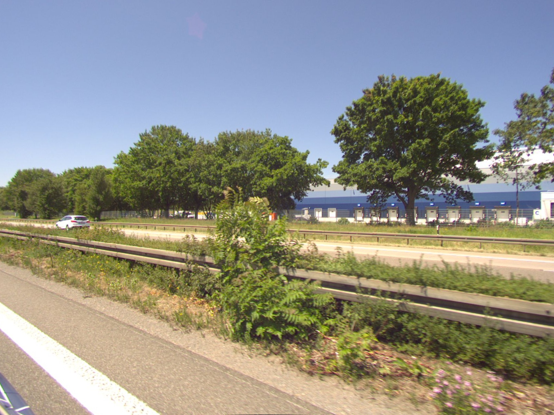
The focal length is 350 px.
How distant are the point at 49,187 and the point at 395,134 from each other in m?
75.5

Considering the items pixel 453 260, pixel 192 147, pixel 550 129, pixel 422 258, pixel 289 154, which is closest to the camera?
pixel 422 258

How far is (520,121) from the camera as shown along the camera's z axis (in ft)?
97.8

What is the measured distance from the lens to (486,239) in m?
19.1

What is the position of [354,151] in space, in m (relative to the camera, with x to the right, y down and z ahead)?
(8.90, -6.35, 40.31)

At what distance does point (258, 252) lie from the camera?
48.3 feet

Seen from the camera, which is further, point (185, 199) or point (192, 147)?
point (192, 147)

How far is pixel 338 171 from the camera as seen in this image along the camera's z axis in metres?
37.8

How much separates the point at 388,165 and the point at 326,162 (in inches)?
647

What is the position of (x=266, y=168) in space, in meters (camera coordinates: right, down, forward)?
(-1.46, -5.22, 47.49)

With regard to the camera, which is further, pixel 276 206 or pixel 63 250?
pixel 276 206

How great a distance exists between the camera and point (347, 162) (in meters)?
41.0

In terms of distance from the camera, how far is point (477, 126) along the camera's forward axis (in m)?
34.7

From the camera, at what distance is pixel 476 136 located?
110 feet

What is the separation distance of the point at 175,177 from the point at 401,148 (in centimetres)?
3751

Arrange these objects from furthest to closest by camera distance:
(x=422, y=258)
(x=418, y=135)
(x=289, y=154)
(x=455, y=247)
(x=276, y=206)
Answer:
(x=276, y=206) → (x=289, y=154) → (x=418, y=135) → (x=455, y=247) → (x=422, y=258)

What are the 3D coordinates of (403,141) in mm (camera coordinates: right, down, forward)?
(13713, -6992, 37821)

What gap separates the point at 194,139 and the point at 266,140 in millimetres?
26350

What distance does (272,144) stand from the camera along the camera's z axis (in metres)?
50.9

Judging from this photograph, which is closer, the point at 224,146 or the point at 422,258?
the point at 422,258

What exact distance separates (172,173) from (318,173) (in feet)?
78.4

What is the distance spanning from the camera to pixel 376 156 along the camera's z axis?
133 feet

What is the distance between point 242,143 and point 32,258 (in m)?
43.9
